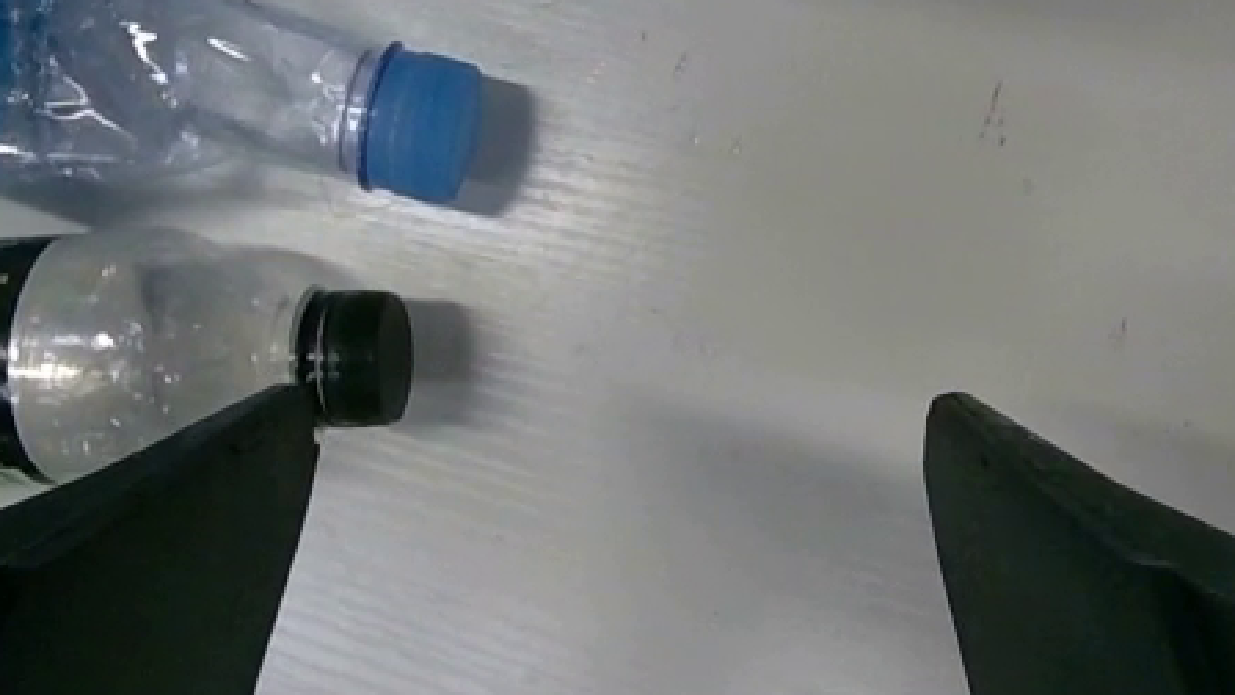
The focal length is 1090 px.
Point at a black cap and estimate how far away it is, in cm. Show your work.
Position in the image: (351, 346)
Edge pixels: (354, 293), (354, 426)
Apparent span = 426 - 293 = 133 px
Physical span ≈ 2.8 cm
Distance from the camera = focal length * physical span / apparent span = 1090 * 2.8 / 133 = 22.9 cm
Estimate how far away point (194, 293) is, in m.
0.226
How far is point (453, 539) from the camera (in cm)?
25.7
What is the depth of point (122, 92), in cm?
22.4
